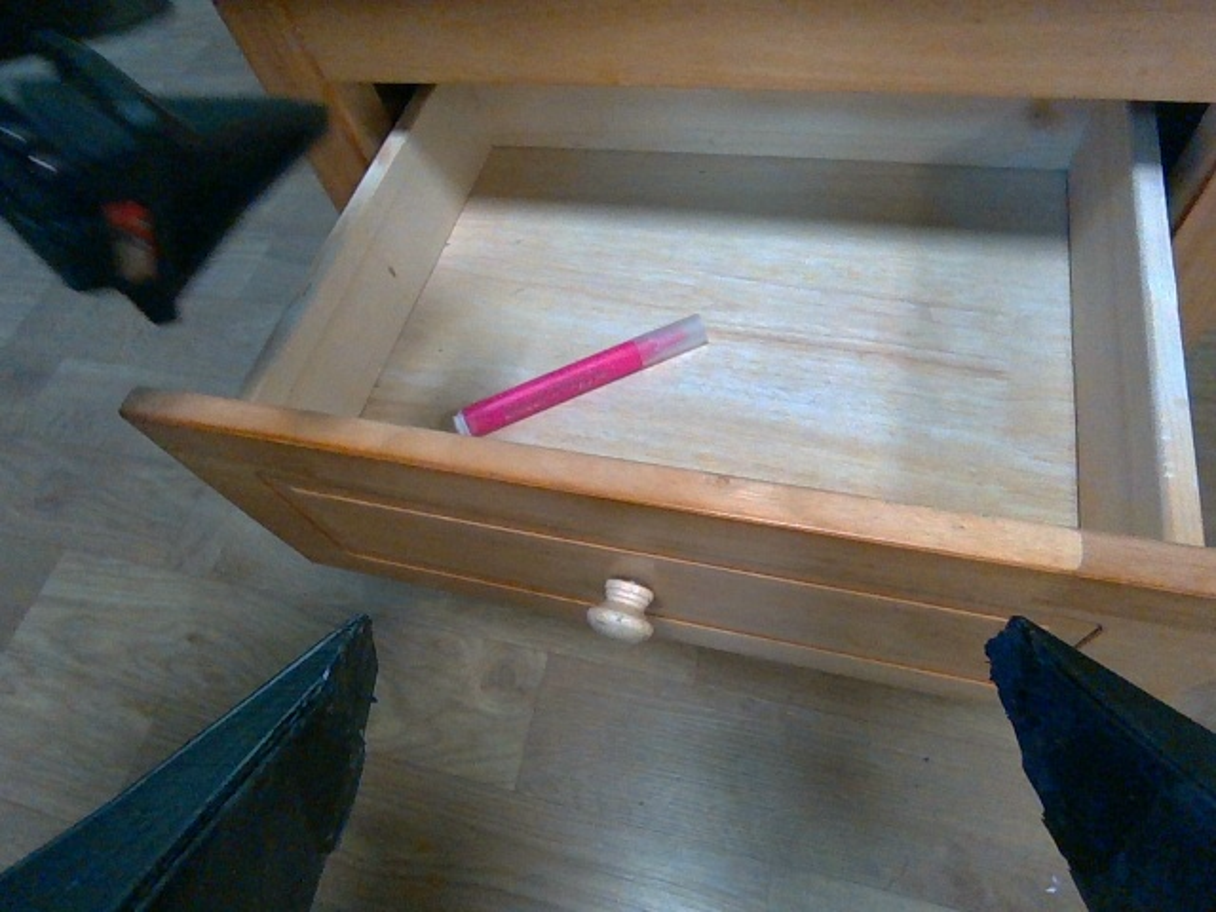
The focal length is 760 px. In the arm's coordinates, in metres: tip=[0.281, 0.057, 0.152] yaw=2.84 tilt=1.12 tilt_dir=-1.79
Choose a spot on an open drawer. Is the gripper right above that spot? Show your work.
Open drawer: at (667, 525)
Where the gripper would land: (743, 901)
Error right in the picture: about -0.009 m
Error up in the picture: about 0.075 m
Picture right, in the arm's axes = (cos(yaw), sin(yaw)) = (cos(2.84), sin(2.84)) = (-0.955, 0.297)
Picture up, in the arm's axes = (-sin(yaw), cos(yaw)) = (-0.297, -0.955)
Move = error right * picture right + error up * picture up = -0.009 * (-0.955, 0.297) + 0.075 * (-0.297, -0.955) = (-0.014, -0.074) m
Target = tip + move = (0.281, 0.057) + (-0.014, -0.074) = (0.267, -0.017) m
Length of the move = sqrt((-0.014)^2 + (-0.074)^2) = 0.075 m
Lined up (within 0.02 m)? 0.075 >= 0.02, so no
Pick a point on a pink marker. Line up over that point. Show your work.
Pink marker: at (580, 379)
Where the gripper would land: (743, 901)
Error right in the picture: about -0.053 m
Error up in the picture: about 0.196 m
Picture right, in the arm's axes = (cos(yaw), sin(yaw)) = (cos(2.84), sin(2.84)) = (-0.955, 0.297)
Picture up, in the arm's axes = (-sin(yaw), cos(yaw)) = (-0.297, -0.955)
Move = error right * picture right + error up * picture up = -0.053 * (-0.955, 0.297) + 0.196 * (-0.297, -0.955) = (-0.008, -0.203) m
Target = tip + move = (0.281, 0.057) + (-0.008, -0.203) = (0.273, -0.146) m
Length of the move = sqrt((-0.008)^2 + (-0.203)^2) = 0.203 m
Already lined up (within 0.02 m)? 0.203 >= 0.02, so no
